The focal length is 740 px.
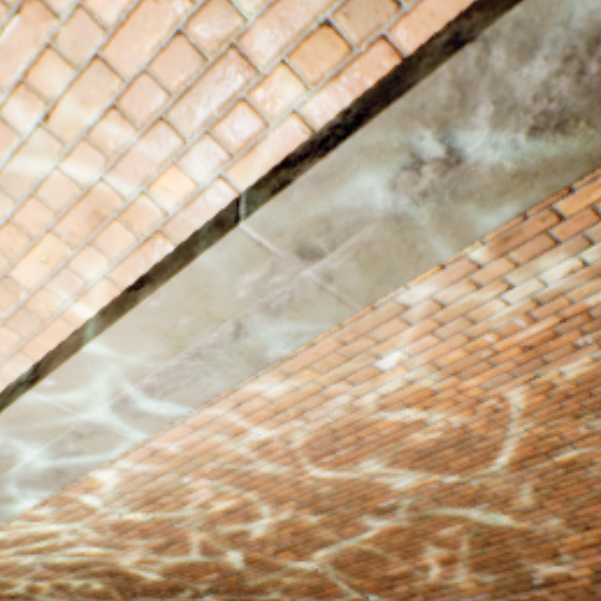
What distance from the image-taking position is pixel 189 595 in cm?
599

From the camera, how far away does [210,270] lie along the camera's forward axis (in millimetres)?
2413

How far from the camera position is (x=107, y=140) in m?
2.31

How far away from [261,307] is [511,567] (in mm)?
3749

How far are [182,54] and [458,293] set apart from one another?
1.37 meters

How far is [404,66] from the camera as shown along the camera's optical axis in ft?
6.69

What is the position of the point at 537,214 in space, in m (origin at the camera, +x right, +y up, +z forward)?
(0.75, 0.26, 2.55)

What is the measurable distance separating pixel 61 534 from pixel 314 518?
66.1 inches

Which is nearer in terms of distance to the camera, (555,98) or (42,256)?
(555,98)

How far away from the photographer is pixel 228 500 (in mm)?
4510

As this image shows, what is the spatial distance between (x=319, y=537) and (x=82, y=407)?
8.77 ft

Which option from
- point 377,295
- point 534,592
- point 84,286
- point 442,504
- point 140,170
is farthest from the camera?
point 534,592

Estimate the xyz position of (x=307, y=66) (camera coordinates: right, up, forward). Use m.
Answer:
(0.01, 0.62, 2.10)

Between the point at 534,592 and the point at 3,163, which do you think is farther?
the point at 534,592

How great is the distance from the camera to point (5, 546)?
4624 millimetres

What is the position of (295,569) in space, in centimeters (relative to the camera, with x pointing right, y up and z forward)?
(-5, -210, 556)

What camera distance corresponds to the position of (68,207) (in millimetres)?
2485

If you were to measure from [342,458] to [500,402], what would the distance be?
0.93m

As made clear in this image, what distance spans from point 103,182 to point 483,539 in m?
3.88

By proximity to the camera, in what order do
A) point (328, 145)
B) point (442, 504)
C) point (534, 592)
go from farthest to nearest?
point (534, 592) → point (442, 504) → point (328, 145)

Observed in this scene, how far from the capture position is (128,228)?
2.51 m

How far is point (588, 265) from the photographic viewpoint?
9.47 feet
